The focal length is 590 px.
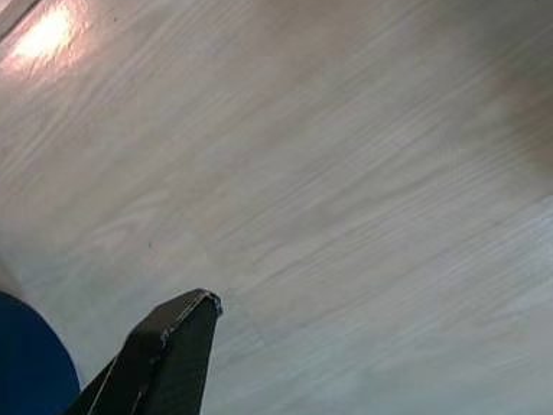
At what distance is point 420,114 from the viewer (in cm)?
49.2

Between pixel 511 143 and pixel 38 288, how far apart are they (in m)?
0.538

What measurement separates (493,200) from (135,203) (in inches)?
13.88

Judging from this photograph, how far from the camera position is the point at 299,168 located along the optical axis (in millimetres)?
545

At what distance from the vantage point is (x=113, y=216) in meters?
0.633

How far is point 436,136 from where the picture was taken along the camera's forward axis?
19.38 inches

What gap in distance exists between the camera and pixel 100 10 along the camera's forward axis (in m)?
0.576

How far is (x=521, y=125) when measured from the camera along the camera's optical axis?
0.463 m

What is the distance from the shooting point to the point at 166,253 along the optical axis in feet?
2.022

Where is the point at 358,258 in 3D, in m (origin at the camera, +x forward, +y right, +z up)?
(0.544, 0.077, -0.047)

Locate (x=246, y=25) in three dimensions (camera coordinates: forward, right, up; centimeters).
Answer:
(52.7, -2.5, 16.0)

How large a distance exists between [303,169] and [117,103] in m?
0.198

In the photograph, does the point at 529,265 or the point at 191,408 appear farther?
the point at 529,265

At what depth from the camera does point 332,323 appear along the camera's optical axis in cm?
57.2

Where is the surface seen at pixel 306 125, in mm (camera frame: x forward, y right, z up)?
(532, 28, 74)

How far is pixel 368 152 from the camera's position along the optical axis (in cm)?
51.8

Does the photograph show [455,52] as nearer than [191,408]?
No

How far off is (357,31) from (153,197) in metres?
0.261

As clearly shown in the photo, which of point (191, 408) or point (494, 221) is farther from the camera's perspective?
point (494, 221)

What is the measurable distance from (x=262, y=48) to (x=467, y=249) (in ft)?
0.832

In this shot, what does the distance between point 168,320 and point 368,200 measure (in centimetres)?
44.7
